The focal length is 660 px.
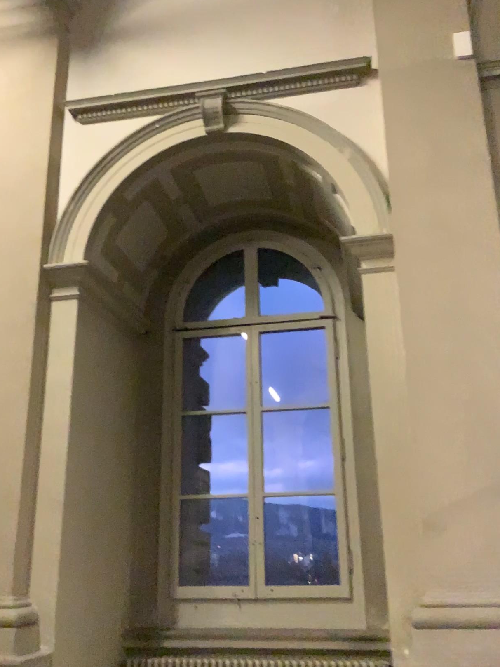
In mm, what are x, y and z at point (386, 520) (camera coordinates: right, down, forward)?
(690, 952, 3342)

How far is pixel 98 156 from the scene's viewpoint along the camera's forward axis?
4.37m

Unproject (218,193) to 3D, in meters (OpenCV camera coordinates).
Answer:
(-0.23, -1.02, 4.79)

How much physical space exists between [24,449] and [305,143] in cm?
244

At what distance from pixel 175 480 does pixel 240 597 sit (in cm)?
91

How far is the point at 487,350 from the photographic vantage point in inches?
130

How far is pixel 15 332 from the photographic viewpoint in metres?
3.92

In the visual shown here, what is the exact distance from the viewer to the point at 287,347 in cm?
487

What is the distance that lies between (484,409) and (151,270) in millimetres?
2706

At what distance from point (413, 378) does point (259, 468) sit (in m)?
1.60

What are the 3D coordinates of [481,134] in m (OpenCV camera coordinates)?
(1.30, -1.11, 3.73)

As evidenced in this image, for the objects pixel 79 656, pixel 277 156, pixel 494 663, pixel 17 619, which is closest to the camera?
pixel 494 663

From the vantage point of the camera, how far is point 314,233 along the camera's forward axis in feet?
16.0

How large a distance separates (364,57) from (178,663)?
396cm

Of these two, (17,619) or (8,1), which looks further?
(8,1)

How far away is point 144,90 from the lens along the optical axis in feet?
14.6

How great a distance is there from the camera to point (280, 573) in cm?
442

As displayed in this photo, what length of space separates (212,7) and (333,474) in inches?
130

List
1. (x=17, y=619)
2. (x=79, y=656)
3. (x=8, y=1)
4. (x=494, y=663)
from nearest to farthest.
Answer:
1. (x=494, y=663)
2. (x=17, y=619)
3. (x=79, y=656)
4. (x=8, y=1)

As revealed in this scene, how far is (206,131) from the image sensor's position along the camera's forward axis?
4202 millimetres

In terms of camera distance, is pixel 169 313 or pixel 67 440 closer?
pixel 67 440

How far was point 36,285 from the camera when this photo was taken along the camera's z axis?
398cm

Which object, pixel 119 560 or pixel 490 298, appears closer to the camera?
pixel 490 298
